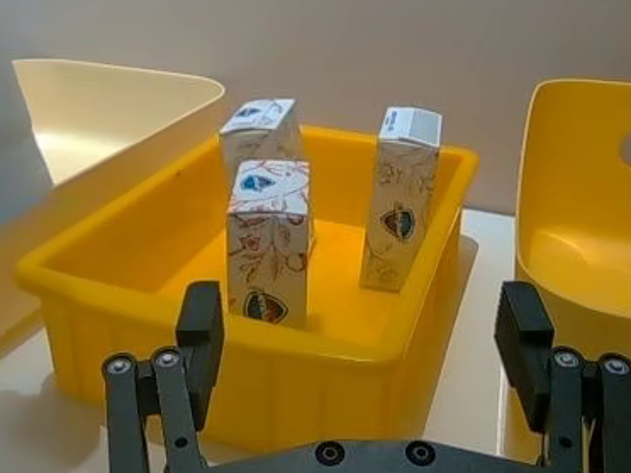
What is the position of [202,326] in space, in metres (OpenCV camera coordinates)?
(-0.026, 0.020, 0.157)

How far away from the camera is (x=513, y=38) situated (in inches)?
18.21

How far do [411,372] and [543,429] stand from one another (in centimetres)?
16.8

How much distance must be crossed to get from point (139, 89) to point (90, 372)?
34.3 cm

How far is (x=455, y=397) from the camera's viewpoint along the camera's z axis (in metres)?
0.339

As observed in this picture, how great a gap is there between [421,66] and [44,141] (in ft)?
1.205

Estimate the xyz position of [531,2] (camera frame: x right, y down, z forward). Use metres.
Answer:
(0.150, -0.163, 0.448)

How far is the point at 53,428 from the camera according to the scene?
315 millimetres

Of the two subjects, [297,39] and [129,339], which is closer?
[129,339]

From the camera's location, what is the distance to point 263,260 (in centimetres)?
29.1

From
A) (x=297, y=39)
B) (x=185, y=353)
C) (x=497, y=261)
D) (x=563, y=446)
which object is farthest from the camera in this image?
(x=297, y=39)

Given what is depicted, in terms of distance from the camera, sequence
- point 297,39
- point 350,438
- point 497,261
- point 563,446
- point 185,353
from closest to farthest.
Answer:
point 563,446 < point 185,353 < point 350,438 < point 497,261 < point 297,39

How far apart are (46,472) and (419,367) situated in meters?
0.176

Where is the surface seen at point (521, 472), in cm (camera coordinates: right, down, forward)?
(3.6, 4.1, 11.9)

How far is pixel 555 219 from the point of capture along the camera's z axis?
0.482 meters

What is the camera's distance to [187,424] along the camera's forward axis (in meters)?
0.140

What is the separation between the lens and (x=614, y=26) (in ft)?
1.428

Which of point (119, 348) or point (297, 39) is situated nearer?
point (119, 348)

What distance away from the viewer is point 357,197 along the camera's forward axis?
48.1cm

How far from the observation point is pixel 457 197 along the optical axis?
377 mm

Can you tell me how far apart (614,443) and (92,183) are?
328mm

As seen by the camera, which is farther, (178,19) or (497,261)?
(178,19)

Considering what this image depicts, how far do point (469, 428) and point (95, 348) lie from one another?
0.575ft
